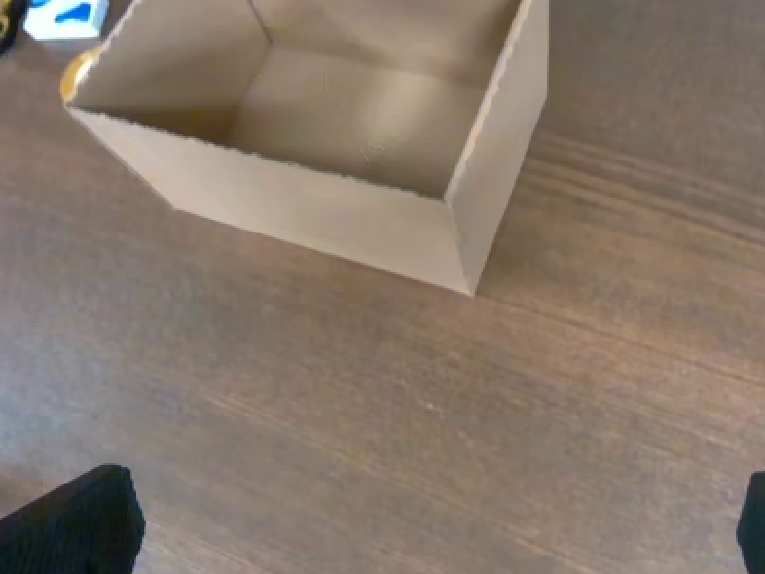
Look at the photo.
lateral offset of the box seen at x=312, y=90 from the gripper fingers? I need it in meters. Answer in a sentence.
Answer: The side offset from the fingertips to the box seen at x=312, y=90 works out to 0.085 m left.
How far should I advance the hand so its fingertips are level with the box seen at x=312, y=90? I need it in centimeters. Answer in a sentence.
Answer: To be level with the box seen at x=312, y=90, the gripper must still advance 33.9 cm.
